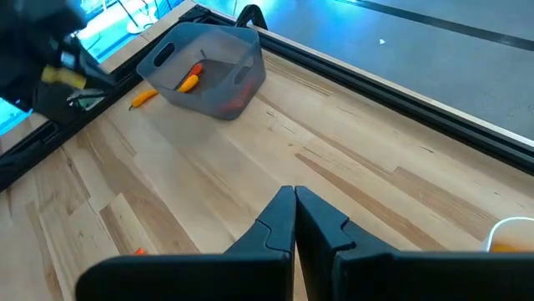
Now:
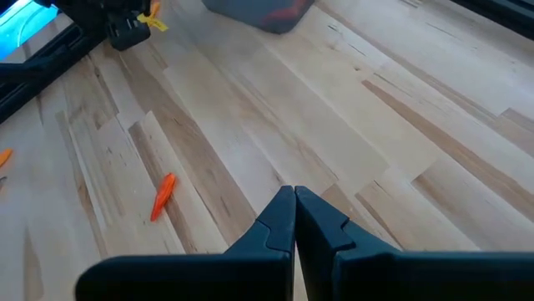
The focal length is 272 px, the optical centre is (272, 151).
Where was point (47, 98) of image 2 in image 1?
[18, 191]
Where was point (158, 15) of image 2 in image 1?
[130, 112]
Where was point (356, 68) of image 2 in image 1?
[290, 144]
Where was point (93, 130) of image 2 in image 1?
[64, 216]
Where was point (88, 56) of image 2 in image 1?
[62, 148]
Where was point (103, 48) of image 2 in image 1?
[77, 139]
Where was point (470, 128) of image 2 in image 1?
[374, 183]
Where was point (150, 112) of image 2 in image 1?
[120, 194]
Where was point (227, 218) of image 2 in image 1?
hidden
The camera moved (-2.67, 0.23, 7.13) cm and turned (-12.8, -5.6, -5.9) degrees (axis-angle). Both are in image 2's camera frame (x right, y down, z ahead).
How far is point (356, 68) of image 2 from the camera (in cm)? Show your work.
In image 1: (290, 144)
Lens distortion: small
Corrected for the turn = (290, 144) rotated by (12.8, 5.6, 5.9) degrees = (322, 85)
Parallax in x = 322 − 356 = -34 px
Pixels from centre = 322 − 272 = 50 px
Depth = (focal length × move right − pixels from centre × move ahead) / parallax = (272 × (-2.67) − 50 × 7.13) / (-34) = (-726.24 − 356.5) / (-34) = -1082.74 / (-34) = 31.8 cm
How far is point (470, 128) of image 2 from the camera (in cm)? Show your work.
In image 1: (374, 183)
Lens distortion: small
Corrected for the turn = (374, 183) rotated by (12.8, 5.6, 5.9) degrees = (404, 134)
Parallax in x = 404 − 470 = -66 px
Pixels from centre = 404 − 272 = 132 px
Depth = (focal length × move right − pixels from centre × move ahead) / parallax = (272 × (-2.67) − 132 × 7.13) / (-66) = (-726.24 − 941.16) / (-66) = -1667.4 / (-66) = 25.3 cm
